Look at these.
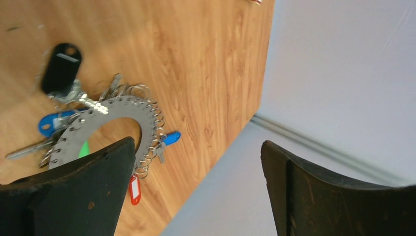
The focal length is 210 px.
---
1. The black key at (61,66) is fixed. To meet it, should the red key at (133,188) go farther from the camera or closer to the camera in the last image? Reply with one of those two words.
Closer
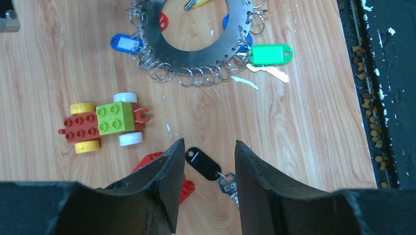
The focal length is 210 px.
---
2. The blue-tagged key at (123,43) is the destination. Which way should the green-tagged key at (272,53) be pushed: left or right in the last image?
Left
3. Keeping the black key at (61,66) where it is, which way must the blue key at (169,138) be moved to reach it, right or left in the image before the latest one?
Left
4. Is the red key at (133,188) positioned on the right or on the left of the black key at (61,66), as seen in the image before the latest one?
Right
